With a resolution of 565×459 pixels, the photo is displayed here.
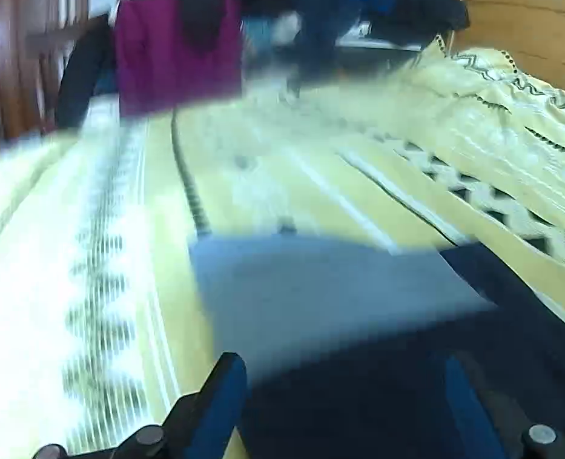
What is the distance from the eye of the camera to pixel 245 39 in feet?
4.138

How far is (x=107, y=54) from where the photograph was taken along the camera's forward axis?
116.0 cm

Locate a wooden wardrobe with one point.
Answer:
[46, 6]

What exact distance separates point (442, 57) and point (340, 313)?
1.218 meters

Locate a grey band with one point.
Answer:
(313, 297)

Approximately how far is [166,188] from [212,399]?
50.9 cm

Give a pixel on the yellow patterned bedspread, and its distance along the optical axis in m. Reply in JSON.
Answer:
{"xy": [46, 309], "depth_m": 0.317}

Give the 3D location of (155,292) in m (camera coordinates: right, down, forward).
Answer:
(-0.122, 0.057, 0.339)

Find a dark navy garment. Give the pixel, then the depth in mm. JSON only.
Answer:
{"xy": [396, 430], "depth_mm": 184}

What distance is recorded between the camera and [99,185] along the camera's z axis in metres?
0.591

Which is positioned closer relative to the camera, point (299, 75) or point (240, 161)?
point (240, 161)

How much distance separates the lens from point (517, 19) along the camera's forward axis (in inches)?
35.38

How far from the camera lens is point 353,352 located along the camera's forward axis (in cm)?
24.2

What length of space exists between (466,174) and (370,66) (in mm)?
797

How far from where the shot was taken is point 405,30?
117.7 cm

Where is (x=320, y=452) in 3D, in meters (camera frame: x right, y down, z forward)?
(0.018, 0.122, 0.179)

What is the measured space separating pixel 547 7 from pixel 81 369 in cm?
136.6

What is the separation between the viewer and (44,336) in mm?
286

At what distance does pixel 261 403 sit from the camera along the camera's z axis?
21.2cm

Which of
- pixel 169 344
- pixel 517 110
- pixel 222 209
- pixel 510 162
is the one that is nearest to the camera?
pixel 169 344

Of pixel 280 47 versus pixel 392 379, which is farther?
pixel 280 47
